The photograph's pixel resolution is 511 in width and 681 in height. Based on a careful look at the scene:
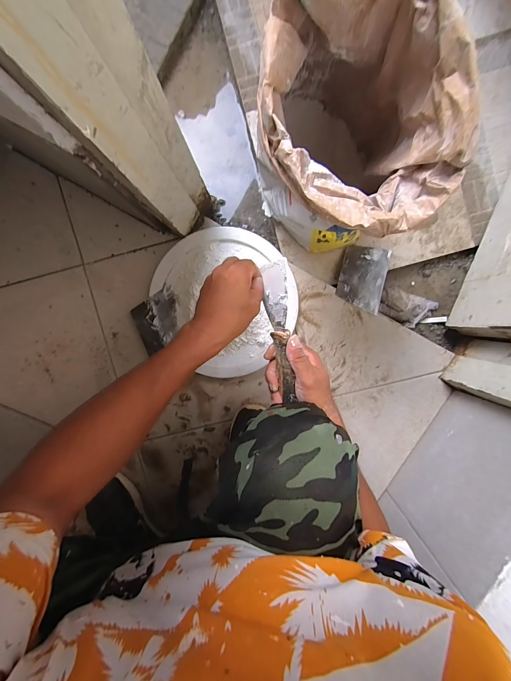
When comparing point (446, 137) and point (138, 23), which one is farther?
point (138, 23)

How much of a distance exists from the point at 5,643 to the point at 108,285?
570 millimetres

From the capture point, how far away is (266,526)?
0.231 metres

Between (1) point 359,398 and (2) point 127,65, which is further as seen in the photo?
(1) point 359,398

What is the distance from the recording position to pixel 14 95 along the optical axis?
0.809 ft

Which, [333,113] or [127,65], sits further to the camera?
[333,113]

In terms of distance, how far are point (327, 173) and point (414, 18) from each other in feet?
0.446

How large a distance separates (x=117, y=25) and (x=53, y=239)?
50.1cm

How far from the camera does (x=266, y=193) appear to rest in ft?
1.875

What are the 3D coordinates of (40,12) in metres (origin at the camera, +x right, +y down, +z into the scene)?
(-0.139, -0.211, 0.189)

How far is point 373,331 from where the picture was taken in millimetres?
619

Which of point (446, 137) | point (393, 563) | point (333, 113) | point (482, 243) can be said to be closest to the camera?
point (446, 137)

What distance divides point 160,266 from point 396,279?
1.714 ft

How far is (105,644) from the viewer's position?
0.660 feet

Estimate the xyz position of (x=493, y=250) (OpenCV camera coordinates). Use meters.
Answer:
(0.460, -0.174, 0.568)

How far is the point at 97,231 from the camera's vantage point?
62.9cm

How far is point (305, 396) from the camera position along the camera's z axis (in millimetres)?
381

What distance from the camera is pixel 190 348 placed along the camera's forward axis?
33.4cm

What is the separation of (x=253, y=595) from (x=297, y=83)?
25.73 inches

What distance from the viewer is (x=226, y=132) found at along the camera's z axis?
2.251 feet

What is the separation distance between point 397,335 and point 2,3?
656 millimetres

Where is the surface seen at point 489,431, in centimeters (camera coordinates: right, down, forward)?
(38.9, 15.1, 48.9)

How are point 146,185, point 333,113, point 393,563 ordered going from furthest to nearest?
point 333,113, point 146,185, point 393,563
